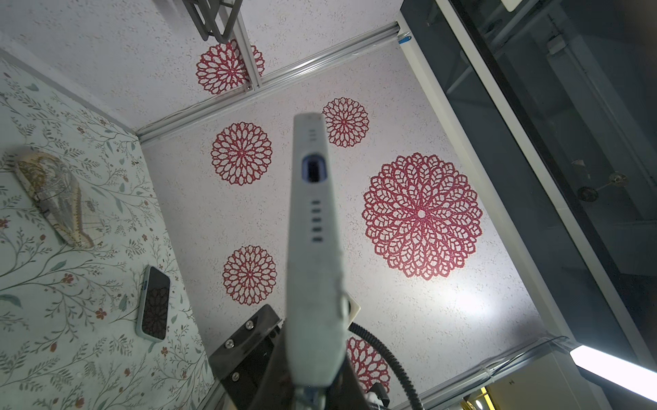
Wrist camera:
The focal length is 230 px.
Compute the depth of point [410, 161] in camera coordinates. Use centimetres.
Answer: 75.9 centimetres
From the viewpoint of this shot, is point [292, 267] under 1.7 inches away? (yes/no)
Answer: No
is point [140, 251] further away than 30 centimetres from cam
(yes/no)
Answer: Yes
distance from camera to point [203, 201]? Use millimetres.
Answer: 746 millimetres
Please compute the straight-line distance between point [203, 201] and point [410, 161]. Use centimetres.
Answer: 68.7 centimetres
